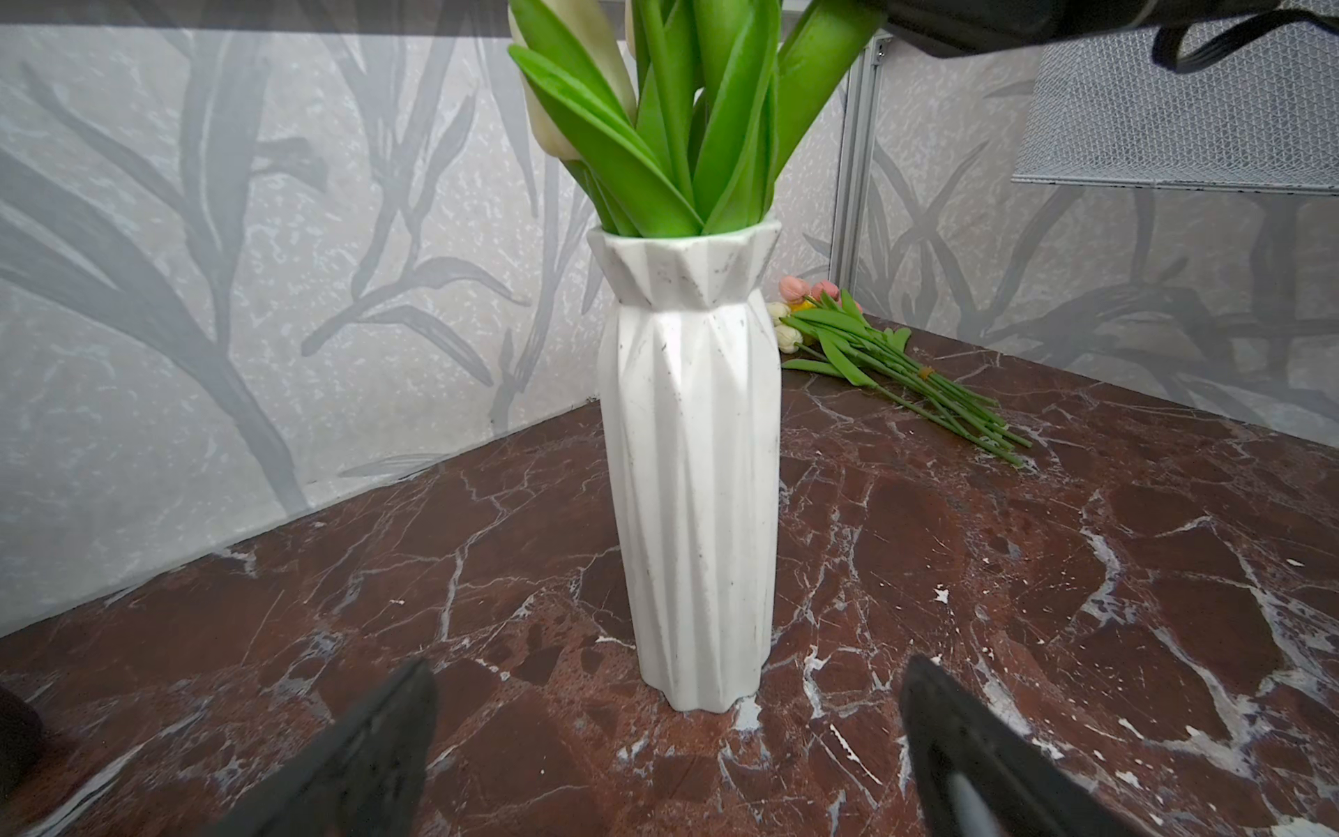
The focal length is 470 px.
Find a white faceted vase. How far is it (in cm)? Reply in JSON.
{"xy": [690, 364], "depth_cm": 15.8}
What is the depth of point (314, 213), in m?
0.399
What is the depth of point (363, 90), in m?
0.390
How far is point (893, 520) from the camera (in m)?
0.380
